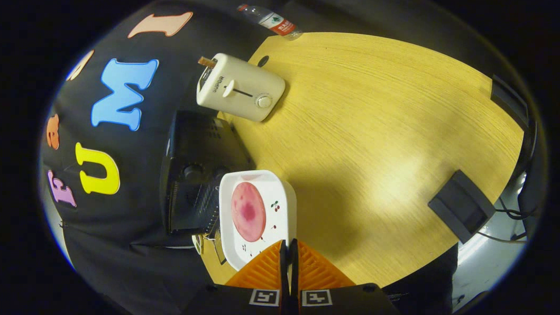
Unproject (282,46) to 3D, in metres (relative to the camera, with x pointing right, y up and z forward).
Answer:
(-0.003, 0.440, 0.462)

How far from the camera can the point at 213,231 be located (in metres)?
0.479

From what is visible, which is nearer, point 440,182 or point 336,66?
point 440,182

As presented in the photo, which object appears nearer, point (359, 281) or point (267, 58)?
point (359, 281)

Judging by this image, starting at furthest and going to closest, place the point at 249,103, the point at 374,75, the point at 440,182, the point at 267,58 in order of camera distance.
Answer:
the point at 267,58 > the point at 249,103 > the point at 374,75 > the point at 440,182

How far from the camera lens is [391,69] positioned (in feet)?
0.633

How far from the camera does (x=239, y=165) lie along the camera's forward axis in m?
0.352

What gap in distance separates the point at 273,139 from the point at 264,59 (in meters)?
0.398

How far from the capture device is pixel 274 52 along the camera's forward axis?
0.486 m

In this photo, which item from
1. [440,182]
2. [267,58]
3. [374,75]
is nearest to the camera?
[440,182]

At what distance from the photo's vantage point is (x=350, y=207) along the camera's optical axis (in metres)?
0.211

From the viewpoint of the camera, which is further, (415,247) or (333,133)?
(333,133)

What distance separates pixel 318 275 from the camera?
78 mm

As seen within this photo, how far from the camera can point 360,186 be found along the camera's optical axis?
0.208 metres

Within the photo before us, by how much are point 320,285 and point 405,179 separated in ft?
0.559

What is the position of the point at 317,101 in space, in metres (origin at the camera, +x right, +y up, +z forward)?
(0.067, 0.124, 0.301)

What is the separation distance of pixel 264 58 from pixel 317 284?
2.221 feet

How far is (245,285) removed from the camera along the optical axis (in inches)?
2.67

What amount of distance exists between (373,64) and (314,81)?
13.1cm

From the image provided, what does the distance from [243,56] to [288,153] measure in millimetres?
601

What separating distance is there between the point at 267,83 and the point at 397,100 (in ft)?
0.796

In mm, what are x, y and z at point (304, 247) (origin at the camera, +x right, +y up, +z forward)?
(19, -82, 117)

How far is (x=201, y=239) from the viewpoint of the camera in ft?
2.115
